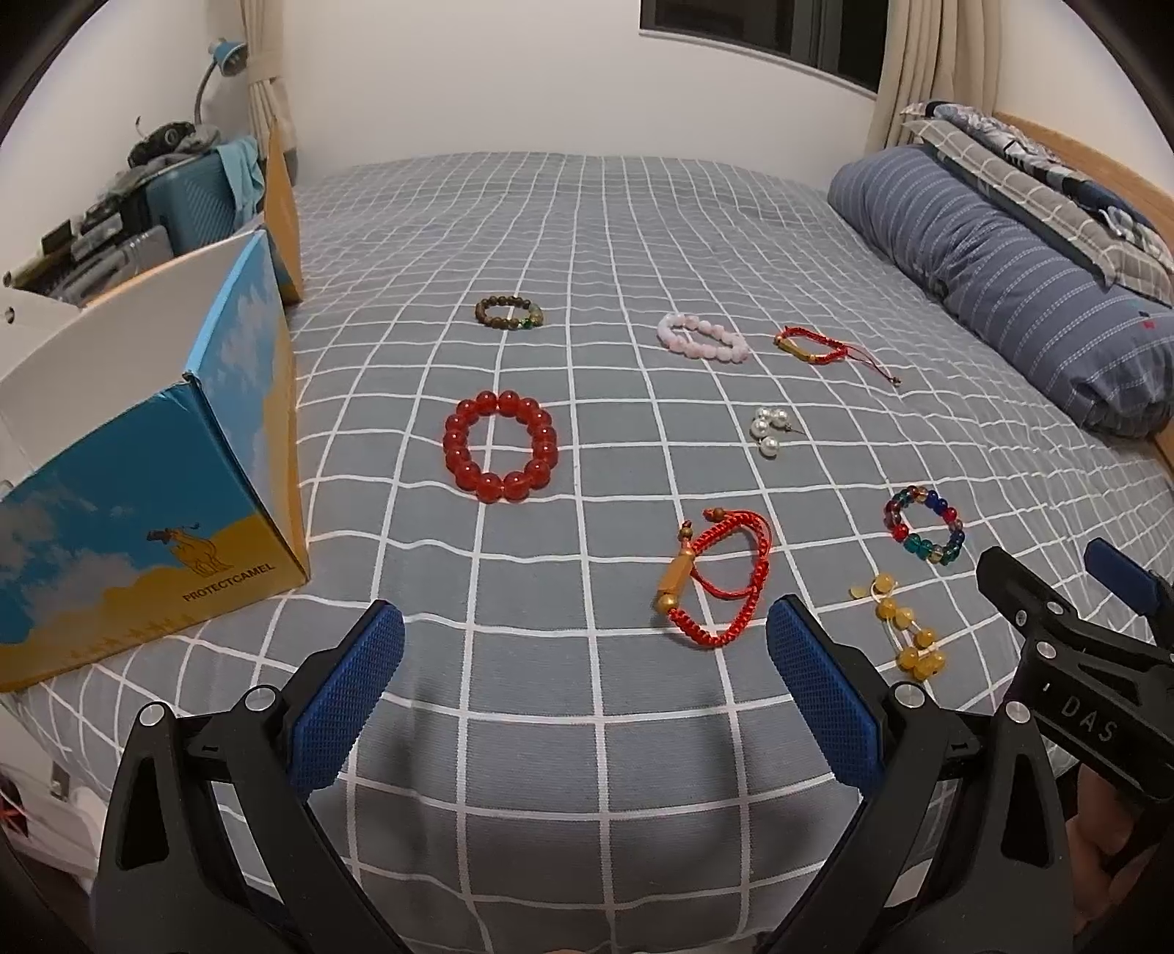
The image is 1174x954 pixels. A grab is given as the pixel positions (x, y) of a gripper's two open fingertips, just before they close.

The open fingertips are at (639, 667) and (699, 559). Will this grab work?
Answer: No

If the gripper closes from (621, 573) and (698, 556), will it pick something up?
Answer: No

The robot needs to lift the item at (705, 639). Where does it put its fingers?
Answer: [[602, 622], [736, 596]]

